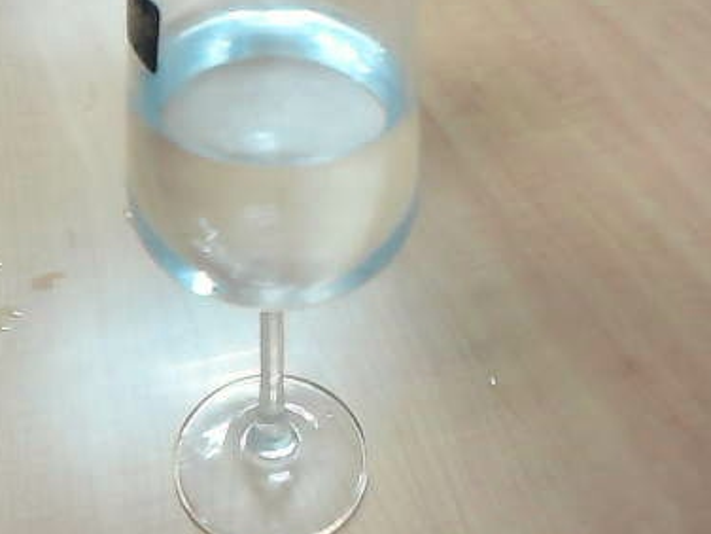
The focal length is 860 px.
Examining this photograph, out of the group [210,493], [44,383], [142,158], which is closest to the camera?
[142,158]

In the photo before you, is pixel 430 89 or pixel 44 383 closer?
pixel 44 383

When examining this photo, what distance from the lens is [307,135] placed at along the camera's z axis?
0.579ft

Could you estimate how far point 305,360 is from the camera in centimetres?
36.2

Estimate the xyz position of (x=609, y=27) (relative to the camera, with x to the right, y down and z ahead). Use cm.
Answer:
(16.1, -15.2, 55.1)

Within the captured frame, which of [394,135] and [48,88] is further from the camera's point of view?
[48,88]

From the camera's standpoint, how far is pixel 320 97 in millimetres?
174

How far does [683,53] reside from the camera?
53.5 cm

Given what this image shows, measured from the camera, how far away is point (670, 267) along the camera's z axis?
16.28 inches

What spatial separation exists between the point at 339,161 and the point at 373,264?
0.034 meters

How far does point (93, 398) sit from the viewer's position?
0.342 meters

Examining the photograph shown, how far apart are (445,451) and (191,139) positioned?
0.201m

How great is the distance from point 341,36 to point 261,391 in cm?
16.0

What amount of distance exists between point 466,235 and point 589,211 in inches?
2.64

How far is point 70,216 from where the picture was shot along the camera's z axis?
407 millimetres

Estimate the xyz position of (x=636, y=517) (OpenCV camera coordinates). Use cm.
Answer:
(10.2, 9.1, 32.7)

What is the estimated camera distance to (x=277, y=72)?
6.65 inches

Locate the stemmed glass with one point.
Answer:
[273,142]
